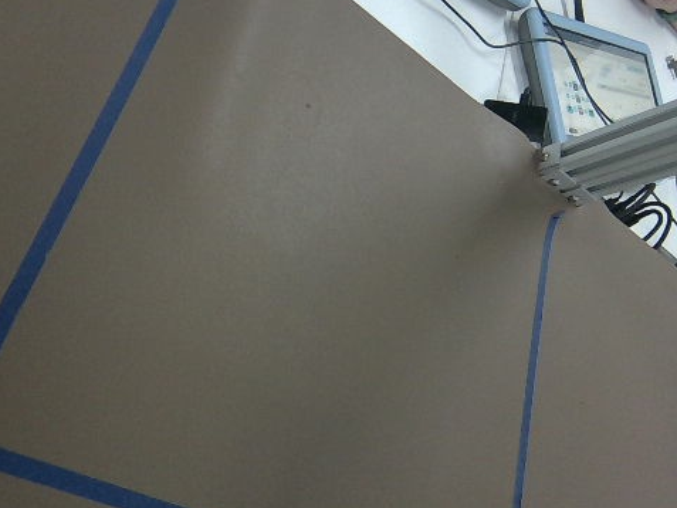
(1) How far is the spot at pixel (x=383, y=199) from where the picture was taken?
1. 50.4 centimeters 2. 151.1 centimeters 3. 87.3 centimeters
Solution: 1
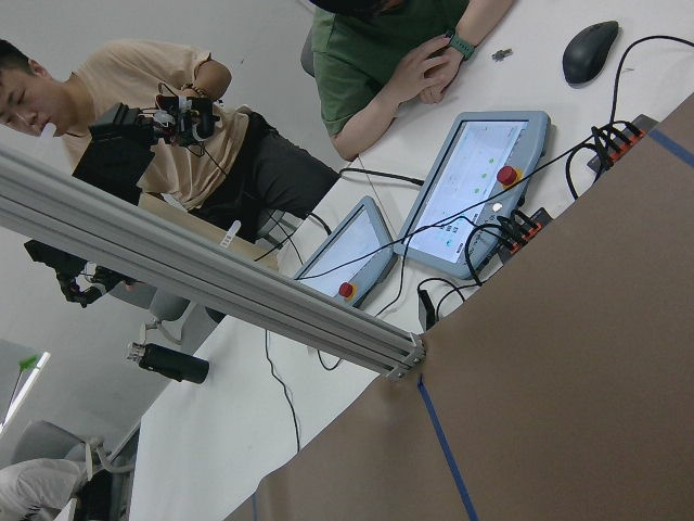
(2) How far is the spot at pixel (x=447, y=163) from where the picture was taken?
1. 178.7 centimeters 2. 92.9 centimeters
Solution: 2
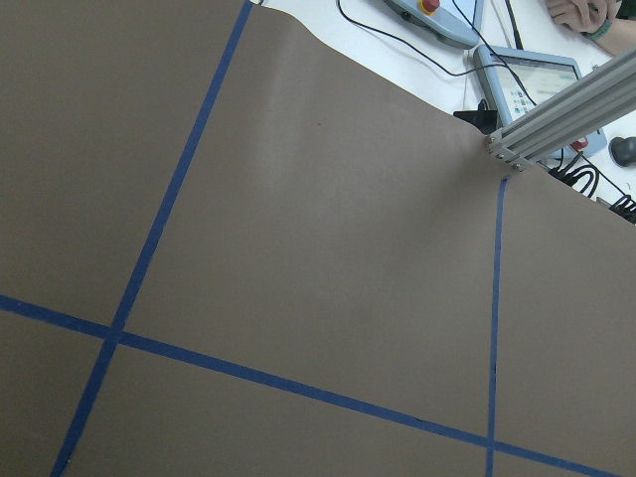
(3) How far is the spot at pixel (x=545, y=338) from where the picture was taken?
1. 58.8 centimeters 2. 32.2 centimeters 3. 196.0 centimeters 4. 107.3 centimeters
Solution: 1
